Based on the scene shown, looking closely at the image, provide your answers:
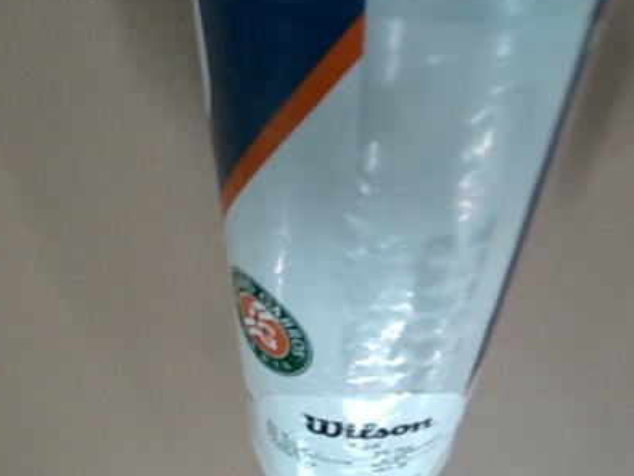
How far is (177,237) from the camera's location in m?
0.22

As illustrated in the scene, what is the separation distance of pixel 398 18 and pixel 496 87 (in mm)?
19

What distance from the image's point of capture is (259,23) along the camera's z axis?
0.306 ft

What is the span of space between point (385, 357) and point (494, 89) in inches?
2.62

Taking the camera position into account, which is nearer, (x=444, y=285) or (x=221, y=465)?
(x=444, y=285)

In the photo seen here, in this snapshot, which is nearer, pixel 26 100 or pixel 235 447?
pixel 26 100

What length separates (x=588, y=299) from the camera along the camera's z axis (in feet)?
0.72

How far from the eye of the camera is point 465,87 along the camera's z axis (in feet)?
0.30

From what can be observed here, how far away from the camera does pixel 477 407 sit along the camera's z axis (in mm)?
275

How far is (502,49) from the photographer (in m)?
0.09

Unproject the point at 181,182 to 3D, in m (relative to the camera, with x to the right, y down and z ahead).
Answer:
(-0.042, -0.017, 0.206)

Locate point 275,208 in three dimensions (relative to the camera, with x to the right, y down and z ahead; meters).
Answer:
(-0.007, -0.005, 0.115)

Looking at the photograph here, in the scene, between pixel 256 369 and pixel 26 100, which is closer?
pixel 256 369

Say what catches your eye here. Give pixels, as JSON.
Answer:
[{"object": "clear Wilson ball can", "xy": [396, 222]}]

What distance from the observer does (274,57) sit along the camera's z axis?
9.6 centimetres

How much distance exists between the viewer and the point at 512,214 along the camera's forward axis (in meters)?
0.12

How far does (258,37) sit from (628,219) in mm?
149

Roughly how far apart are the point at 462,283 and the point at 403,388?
3.7 cm
